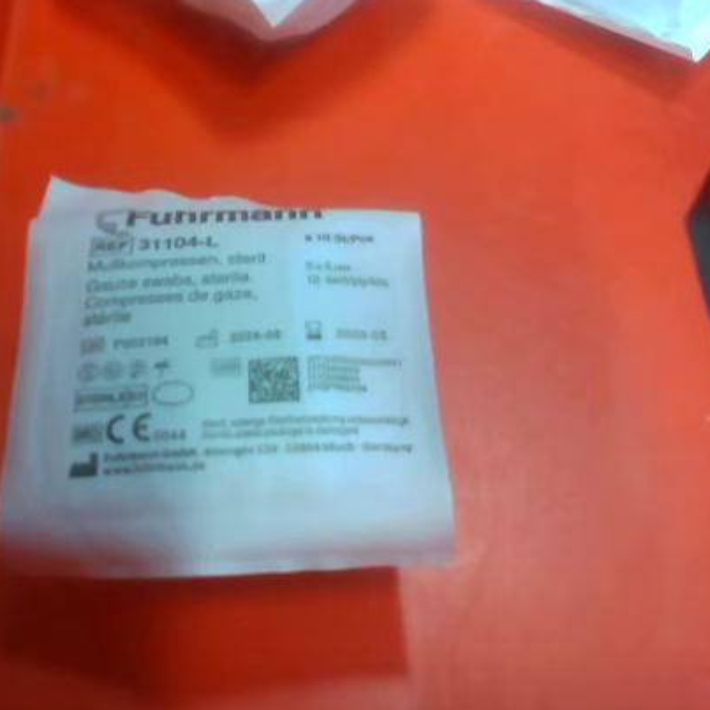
Q1. The puffy white packet near column 222, row 414 width?
A1. 6.9 cm

Q2. Tell me the distance from the camera to the puffy white packet near column 222, row 414.
A2. 17.0 cm

